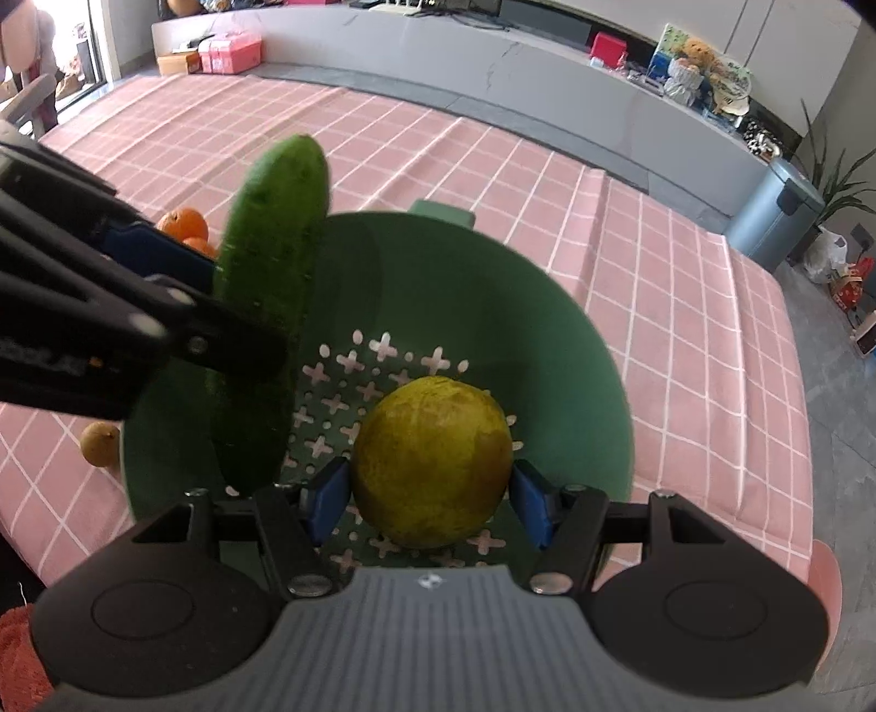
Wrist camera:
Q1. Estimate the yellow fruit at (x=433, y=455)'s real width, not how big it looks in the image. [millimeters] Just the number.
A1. 49

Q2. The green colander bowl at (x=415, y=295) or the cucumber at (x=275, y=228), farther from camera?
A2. green colander bowl

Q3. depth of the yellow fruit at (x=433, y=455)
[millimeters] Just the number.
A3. 113

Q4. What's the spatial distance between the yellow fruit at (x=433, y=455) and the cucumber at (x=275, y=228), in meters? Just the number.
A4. 0.079

